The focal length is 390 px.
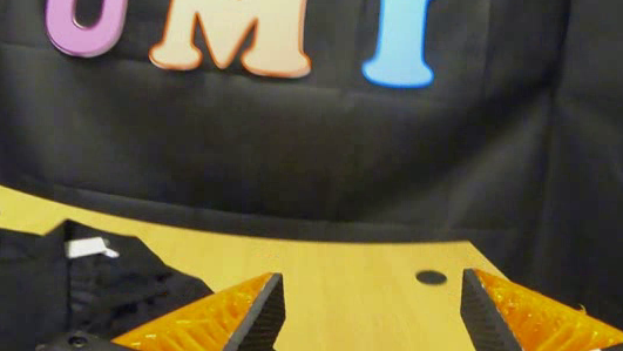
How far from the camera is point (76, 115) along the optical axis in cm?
81.7

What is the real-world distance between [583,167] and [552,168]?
110mm

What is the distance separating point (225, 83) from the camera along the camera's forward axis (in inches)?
32.35

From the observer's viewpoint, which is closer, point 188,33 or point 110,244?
point 110,244

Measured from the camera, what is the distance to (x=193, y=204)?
913 mm

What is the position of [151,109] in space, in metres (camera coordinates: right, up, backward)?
(-0.373, 0.162, -0.831)

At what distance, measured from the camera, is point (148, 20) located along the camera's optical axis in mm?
770

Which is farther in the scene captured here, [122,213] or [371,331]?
[122,213]

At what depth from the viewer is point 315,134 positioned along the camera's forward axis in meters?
0.867

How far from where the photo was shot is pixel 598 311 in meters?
0.711

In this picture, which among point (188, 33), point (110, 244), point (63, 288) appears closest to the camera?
point (63, 288)

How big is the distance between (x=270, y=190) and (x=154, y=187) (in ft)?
0.944

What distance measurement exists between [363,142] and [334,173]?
0.105 meters

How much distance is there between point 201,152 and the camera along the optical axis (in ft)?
2.857

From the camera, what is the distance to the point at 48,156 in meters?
0.836

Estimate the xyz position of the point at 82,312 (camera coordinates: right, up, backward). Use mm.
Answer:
(-308, -212, -411)

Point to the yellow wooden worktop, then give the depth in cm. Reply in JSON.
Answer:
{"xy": [350, 309], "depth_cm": 51.7}

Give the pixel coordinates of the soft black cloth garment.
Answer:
(22,291)

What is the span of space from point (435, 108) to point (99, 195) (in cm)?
87.1
